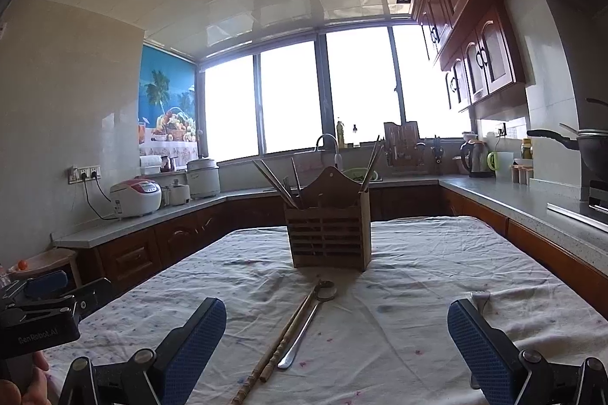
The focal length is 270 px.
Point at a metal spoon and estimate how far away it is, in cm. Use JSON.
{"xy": [325, 293], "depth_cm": 37.9}
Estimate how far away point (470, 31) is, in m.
1.08
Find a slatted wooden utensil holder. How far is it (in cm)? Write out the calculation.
Pixel: (325, 236)
Endpoints: (325, 169), (329, 266)
Apparent size = sqrt((329 - 325)^2 + (266 - 169)^2) = 97 px
True size: about 18.9 cm
Distance = focal length * true size / apparent size = 270 * 18.9 / 97 = 52.6 cm
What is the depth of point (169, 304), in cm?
37.1
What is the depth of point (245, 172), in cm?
235.4
